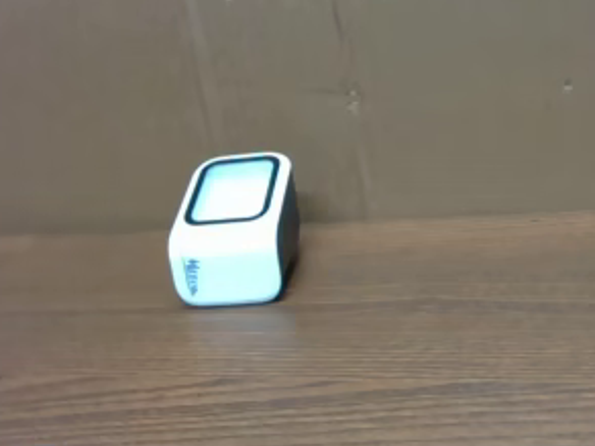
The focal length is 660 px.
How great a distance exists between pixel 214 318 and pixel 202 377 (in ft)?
0.265

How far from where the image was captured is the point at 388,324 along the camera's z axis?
475 millimetres

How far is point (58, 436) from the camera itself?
0.432 meters

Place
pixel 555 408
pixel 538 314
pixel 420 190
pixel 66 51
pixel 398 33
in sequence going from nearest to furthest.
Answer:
1. pixel 555 408
2. pixel 538 314
3. pixel 398 33
4. pixel 420 190
5. pixel 66 51

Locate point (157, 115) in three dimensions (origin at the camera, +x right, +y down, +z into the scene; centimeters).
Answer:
(-13.7, -10.9, 69.7)

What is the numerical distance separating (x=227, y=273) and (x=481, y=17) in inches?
11.92

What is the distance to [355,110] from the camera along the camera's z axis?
2.049ft

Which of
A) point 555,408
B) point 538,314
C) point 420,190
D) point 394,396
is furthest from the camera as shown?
point 420,190

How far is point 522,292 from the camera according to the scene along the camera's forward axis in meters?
0.479

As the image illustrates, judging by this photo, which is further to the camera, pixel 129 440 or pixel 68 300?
pixel 68 300

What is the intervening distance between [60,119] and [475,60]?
0.440 metres

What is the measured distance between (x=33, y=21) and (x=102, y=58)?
0.258 feet

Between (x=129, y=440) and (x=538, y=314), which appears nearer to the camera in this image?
(x=129, y=440)

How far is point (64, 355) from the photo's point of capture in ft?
1.727

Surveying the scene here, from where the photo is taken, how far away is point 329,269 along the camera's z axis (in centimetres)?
57.3

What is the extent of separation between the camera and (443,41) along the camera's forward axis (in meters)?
0.571

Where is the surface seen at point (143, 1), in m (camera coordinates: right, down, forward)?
(-0.141, -0.208, 0.652)

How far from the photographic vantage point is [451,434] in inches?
14.05

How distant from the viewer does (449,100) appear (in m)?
0.589

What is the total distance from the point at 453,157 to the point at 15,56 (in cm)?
46.1

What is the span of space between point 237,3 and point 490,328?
377 millimetres

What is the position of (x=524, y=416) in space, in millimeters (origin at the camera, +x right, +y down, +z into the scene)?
(129, 110, 358)

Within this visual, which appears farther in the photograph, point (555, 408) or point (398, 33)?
point (398, 33)
